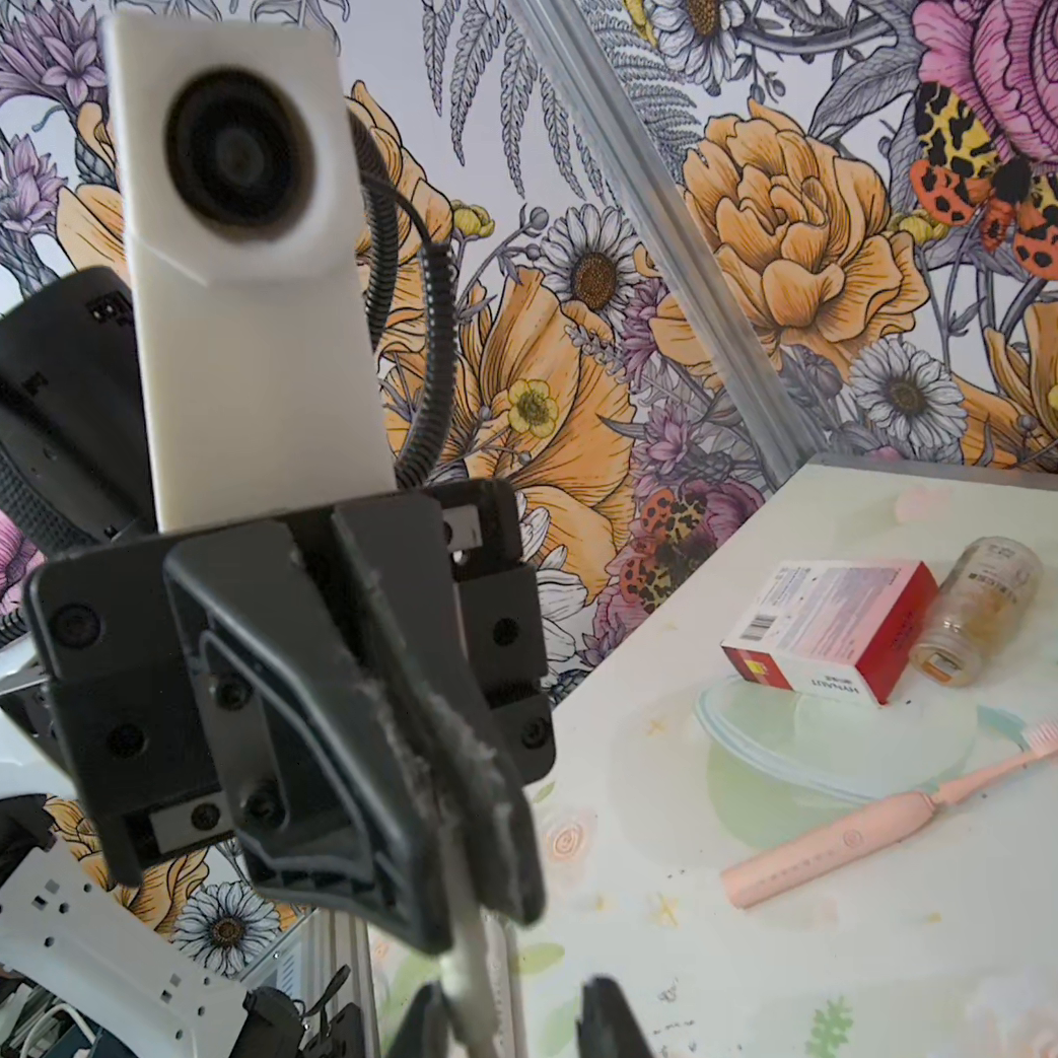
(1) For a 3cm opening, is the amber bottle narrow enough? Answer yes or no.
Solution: No
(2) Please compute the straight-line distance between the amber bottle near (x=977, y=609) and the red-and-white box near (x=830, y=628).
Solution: 9.5cm
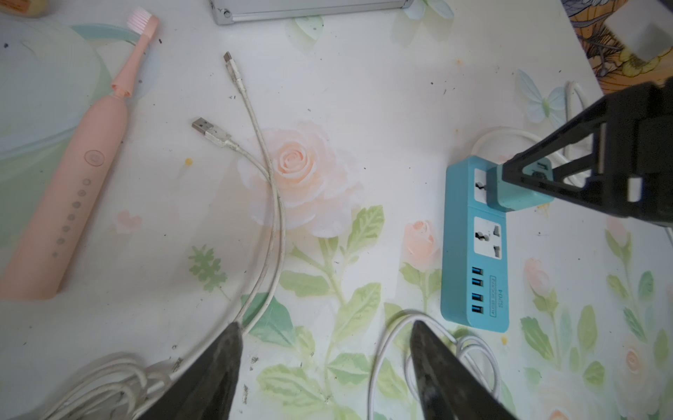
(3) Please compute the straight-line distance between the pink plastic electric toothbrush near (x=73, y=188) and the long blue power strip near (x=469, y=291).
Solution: 31.7cm
